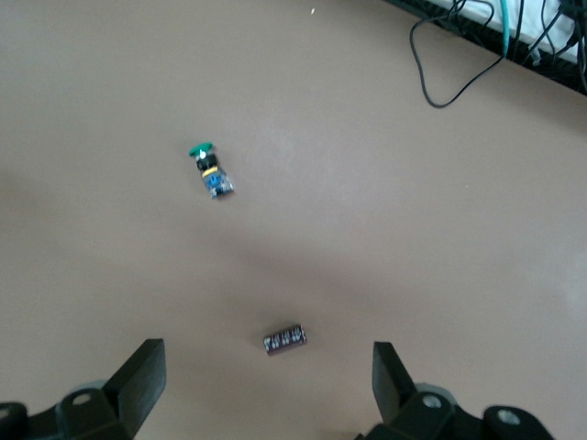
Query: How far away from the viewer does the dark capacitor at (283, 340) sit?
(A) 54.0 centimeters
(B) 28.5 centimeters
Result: (A)
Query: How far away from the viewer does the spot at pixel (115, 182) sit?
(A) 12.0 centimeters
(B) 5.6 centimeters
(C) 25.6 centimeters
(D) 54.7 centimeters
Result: (D)
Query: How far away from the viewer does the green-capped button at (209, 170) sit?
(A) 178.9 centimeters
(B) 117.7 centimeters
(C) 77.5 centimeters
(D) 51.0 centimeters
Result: (D)
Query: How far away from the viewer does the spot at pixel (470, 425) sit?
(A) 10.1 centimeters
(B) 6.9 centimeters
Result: (A)
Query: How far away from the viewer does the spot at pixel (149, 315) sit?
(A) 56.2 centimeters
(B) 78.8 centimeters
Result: (A)
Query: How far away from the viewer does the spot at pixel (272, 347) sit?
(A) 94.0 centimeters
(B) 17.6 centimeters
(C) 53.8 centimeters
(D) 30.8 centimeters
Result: (C)
